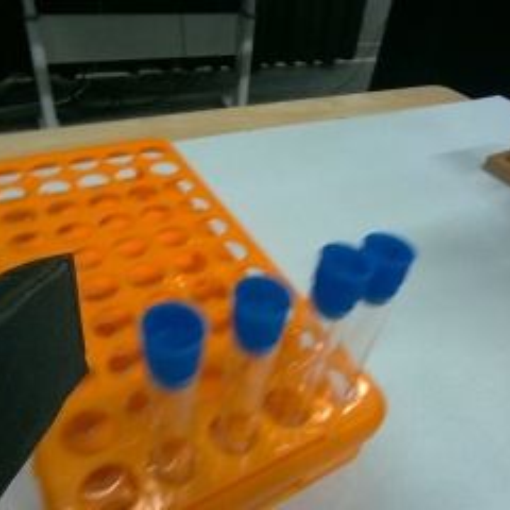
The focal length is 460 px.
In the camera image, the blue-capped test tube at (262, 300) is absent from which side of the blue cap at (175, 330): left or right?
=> left
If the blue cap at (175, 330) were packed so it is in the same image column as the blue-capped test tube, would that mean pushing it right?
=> yes
